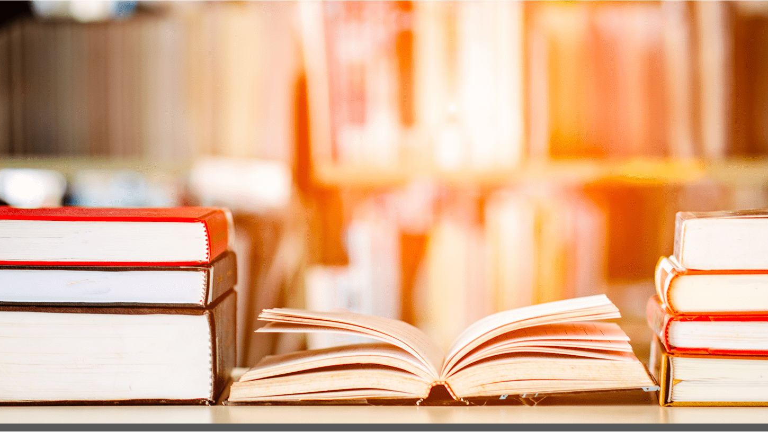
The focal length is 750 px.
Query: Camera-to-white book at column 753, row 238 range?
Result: I'd say 52.0 centimetres.
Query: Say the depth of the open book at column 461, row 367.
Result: I'd say 53.9 centimetres.
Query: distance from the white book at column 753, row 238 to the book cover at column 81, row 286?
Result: About 46.8 centimetres apart.
